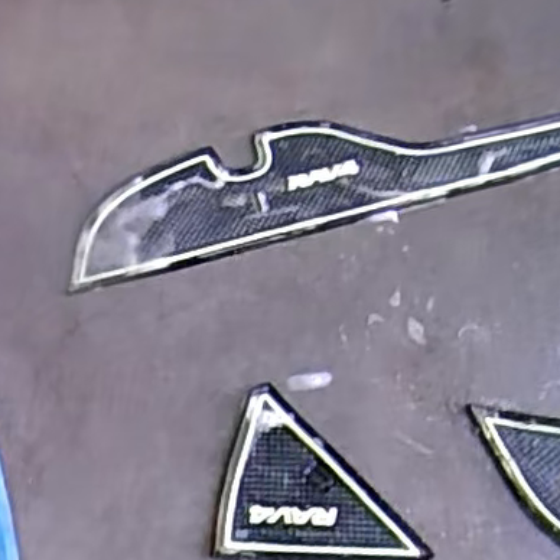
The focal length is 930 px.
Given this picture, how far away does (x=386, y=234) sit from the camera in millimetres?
509

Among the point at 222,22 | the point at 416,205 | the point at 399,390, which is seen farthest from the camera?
the point at 222,22

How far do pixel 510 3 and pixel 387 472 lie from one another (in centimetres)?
33.0

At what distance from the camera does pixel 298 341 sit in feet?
1.55

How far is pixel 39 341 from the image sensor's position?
46.8 centimetres

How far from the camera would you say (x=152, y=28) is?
0.58 metres

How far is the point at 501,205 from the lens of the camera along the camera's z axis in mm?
520

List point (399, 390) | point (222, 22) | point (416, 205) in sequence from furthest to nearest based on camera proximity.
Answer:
point (222, 22) → point (416, 205) → point (399, 390)

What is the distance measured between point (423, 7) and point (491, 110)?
0.312 feet

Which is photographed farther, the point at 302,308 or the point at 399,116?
the point at 399,116

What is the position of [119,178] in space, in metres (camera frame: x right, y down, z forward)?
(-0.091, -0.057, 0.519)

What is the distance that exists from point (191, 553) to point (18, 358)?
13.2cm

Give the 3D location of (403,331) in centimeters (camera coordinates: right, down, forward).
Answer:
(6.3, 2.6, 48.0)

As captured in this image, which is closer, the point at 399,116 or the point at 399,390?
the point at 399,390

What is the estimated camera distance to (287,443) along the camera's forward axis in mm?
445

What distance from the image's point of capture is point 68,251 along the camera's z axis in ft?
1.62

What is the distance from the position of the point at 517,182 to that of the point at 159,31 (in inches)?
9.39

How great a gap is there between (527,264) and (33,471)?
27.6 centimetres

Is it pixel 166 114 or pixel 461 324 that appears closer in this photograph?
pixel 461 324

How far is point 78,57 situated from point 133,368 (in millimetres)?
214

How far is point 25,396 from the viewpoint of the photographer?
45.3 cm

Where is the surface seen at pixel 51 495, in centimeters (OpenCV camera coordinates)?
(-10.8, 10.1, 43.2)

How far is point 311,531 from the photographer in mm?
424
